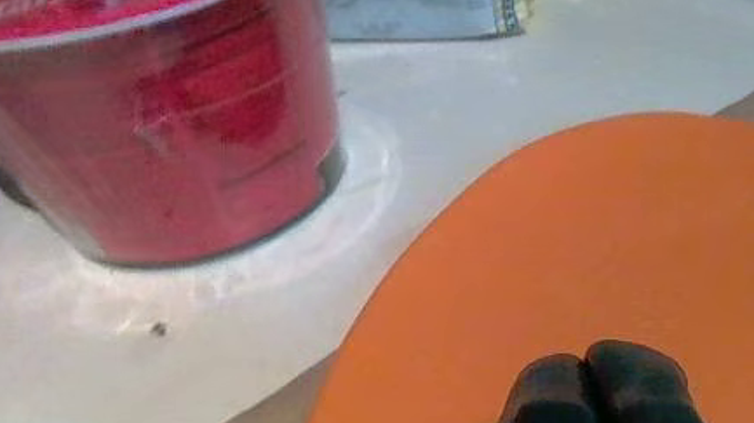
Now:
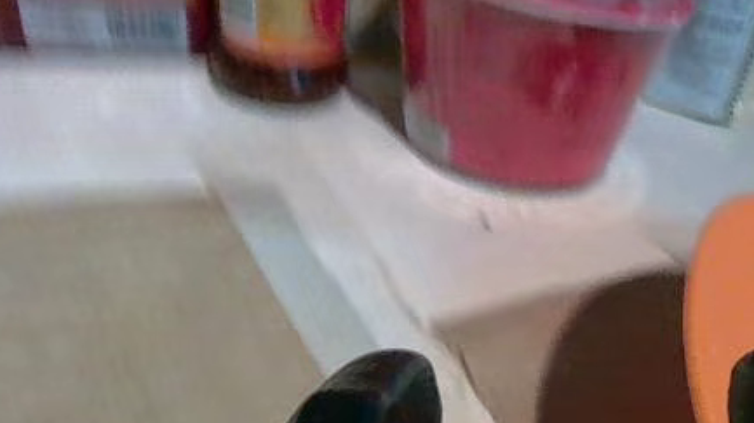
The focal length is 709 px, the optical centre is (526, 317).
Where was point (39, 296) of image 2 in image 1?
out of view
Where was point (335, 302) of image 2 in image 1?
out of view
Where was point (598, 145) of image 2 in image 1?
[280, 164]
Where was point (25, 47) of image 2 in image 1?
out of view
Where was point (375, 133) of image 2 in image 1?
[30, 239]
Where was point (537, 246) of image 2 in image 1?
[229, 338]
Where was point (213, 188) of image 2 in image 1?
out of view
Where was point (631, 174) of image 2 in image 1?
[379, 163]
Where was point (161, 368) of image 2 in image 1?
out of view
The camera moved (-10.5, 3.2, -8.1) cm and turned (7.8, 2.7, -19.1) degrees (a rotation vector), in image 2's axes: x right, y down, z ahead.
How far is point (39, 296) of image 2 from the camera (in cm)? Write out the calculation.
Same point in image 1: out of view, so can't triangulate
Depth: about 18.9 cm
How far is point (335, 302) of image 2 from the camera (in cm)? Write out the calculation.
Same point in image 1: out of view, so can't triangulate
Depth: about 22.5 cm
